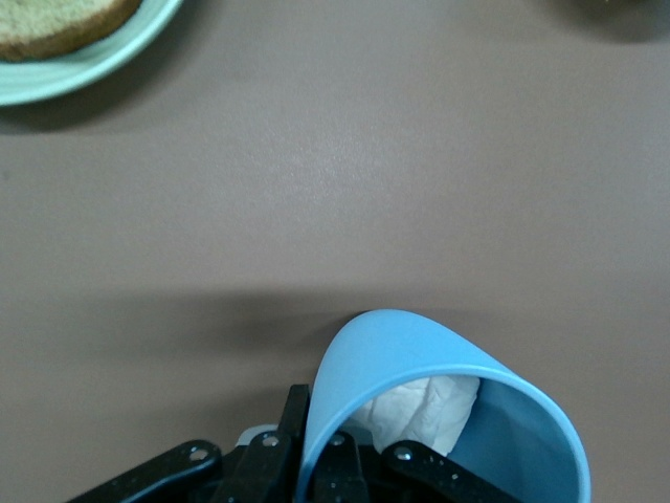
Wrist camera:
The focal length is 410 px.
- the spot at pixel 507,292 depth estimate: 21.4 centimeters
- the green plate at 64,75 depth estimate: 17.6 centimeters
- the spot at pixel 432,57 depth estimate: 20.5 centimeters
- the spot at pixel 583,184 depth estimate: 21.5 centimeters
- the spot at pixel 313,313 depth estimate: 20.4 centimeters
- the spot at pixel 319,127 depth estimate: 20.1 centimeters
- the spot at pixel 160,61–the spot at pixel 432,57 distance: 13.3 centimeters
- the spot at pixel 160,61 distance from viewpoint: 19.2 centimeters
